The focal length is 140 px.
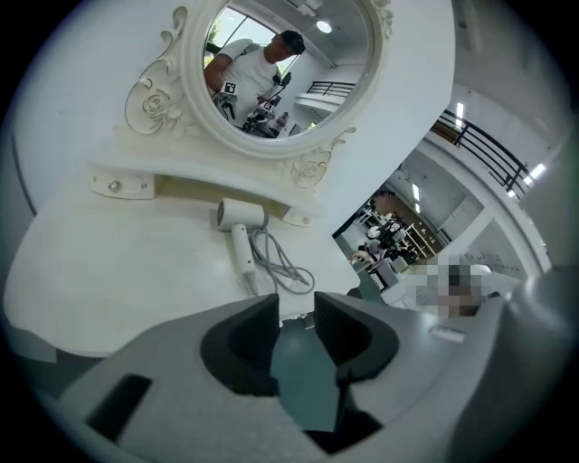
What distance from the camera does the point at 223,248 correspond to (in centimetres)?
29.6

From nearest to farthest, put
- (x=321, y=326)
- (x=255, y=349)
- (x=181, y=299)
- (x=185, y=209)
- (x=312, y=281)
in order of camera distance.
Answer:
(x=255, y=349)
(x=321, y=326)
(x=181, y=299)
(x=185, y=209)
(x=312, y=281)

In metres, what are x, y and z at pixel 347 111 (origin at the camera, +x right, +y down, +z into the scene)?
(0.194, -0.424, 0.371)

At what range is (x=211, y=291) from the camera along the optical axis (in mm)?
219

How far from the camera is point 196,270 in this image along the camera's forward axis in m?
0.23

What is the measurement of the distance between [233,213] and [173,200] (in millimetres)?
179

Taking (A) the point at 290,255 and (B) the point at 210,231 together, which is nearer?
(B) the point at 210,231

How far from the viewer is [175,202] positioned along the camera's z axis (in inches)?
11.21

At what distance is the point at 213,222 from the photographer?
1.068 feet

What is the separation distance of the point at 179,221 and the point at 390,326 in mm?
385

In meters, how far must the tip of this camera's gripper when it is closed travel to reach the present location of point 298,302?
0.24

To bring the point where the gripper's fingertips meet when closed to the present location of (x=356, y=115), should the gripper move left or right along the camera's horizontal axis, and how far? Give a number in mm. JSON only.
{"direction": "right", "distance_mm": 230}

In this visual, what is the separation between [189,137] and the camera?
0.27m

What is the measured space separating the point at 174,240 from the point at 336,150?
23.87 inches

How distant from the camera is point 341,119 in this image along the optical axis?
0.39 meters

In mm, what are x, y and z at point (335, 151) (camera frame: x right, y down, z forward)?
(172, -325, 497)

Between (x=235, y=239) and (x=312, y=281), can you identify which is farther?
(x=312, y=281)

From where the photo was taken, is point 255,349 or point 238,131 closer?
point 255,349

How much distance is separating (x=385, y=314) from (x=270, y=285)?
272mm

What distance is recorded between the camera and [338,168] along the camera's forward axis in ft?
1.86

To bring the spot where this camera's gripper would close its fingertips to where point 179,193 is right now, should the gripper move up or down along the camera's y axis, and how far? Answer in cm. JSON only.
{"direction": "up", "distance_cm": 15.6}

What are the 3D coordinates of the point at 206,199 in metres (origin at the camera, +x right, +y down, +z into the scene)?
(-0.255, -0.094, 0.360)

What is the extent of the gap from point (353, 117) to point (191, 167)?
0.55m

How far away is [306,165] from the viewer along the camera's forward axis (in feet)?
1.63

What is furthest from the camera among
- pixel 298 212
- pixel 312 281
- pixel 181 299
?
pixel 298 212

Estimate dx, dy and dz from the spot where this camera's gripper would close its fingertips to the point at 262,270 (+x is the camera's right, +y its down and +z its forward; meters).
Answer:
(-0.079, 0.041, 0.201)

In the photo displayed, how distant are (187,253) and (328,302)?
27.9cm
